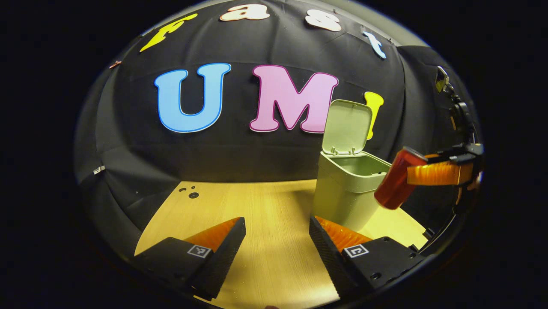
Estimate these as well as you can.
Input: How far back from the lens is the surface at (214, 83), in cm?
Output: 38.7 centimeters
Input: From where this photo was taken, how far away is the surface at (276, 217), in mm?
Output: 463 millimeters
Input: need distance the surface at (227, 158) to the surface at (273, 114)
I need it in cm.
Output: 29.2 centimeters
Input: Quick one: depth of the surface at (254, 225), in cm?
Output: 41.9 centimeters
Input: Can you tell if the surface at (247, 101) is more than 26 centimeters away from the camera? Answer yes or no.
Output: yes
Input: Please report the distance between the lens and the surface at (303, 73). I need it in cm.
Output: 42.8 centimeters
